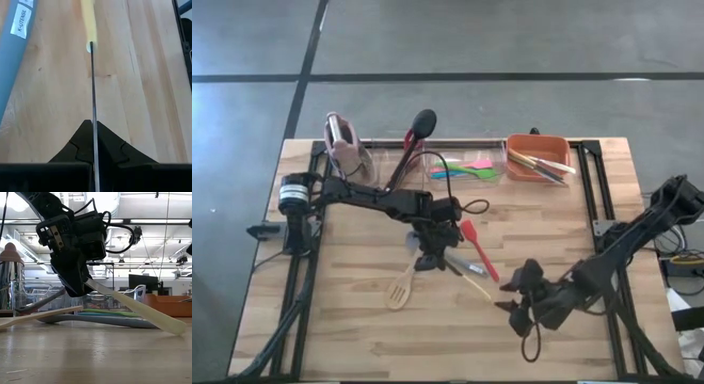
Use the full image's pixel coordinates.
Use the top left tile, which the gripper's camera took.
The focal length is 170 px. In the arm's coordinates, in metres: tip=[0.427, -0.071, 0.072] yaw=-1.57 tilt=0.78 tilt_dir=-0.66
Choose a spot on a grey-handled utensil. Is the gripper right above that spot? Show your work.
Grey-handled utensil: at (3, 80)
Where the gripper would land: (55, 131)
Error right in the picture ≈ -0.050 m
Error up in the picture ≈ 0.035 m
Picture right, in the arm's axes = (cos(yaw), sin(yaw)) = (cos(-1.57), sin(-1.57)) = (0.001, -1.000)
Picture up, in the arm's axes = (-sin(yaw), cos(yaw)) = (1.000, 0.001)
Move = error right · picture right + error up · picture up = -0.050 · (0.001, -1.000) + 0.035 · (1.000, 0.001) = (0.035, 0.050) m
Target = tip + move = (0.427, -0.071) + (0.035, 0.050) = (0.462, -0.021) m
Distance to move = √(0.035² + 0.050²) = 0.061 m
Lined up (within 0.02 m)? 0.061 ≥ 0.02, so no
